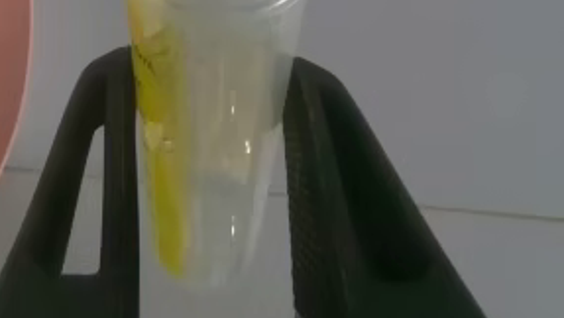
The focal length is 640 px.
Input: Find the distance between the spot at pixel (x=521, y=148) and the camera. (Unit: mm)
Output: 416 mm
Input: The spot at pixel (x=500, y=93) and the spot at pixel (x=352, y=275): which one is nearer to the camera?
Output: the spot at pixel (x=352, y=275)
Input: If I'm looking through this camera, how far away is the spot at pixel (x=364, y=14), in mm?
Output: 348 mm
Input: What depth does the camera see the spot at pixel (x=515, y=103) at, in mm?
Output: 393 mm
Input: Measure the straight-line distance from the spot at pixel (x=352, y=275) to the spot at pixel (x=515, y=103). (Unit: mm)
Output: 335 mm
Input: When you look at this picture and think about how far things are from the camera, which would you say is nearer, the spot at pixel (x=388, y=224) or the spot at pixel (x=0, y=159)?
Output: the spot at pixel (x=388, y=224)
